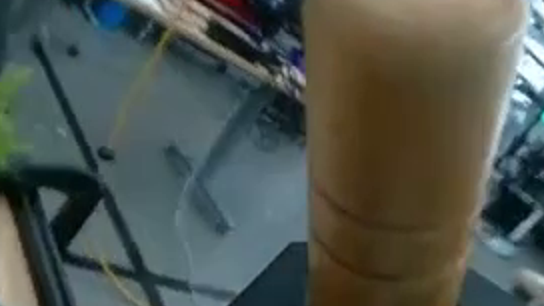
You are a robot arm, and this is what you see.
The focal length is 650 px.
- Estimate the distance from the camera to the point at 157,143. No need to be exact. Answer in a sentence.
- The point at 157,143 sits about 3.6 m away.
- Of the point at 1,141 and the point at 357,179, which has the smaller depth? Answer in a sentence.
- It looks like the point at 357,179 is nearer.
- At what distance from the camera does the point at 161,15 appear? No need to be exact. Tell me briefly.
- Approximately 2.3 m.
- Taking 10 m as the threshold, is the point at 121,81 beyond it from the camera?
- nope
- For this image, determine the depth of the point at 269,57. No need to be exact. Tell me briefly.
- Roughly 2.9 m.
